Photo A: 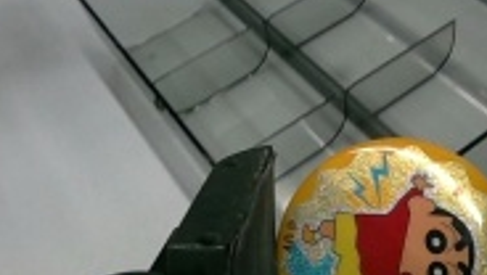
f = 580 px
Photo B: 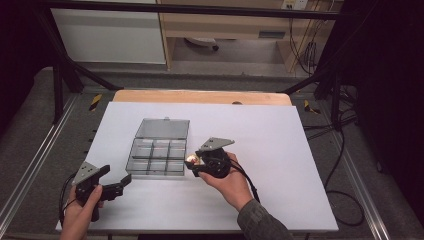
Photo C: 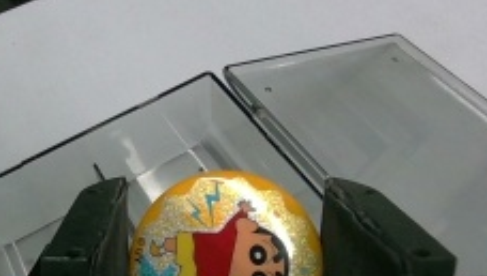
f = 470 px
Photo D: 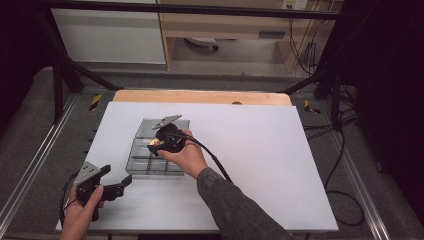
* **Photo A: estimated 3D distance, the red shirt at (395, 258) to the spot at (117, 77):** 9.2 in
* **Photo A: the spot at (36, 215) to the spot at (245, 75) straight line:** 4.2 in
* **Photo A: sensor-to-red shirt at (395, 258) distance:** 3.3 in
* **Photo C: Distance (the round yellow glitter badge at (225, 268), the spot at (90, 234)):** 1.0 in
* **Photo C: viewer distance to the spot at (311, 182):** 6.7 in
